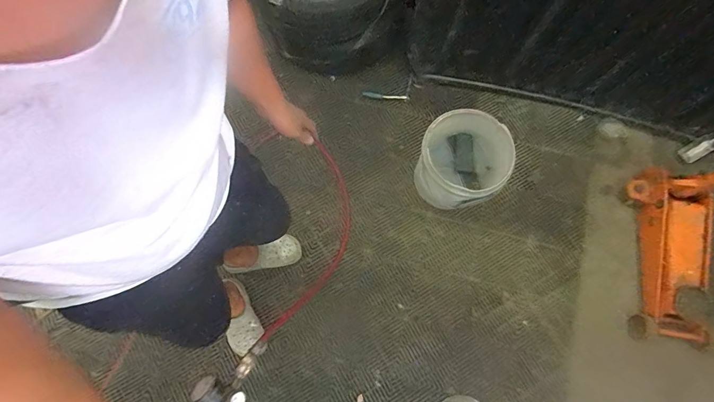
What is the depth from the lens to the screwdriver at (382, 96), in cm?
161.9
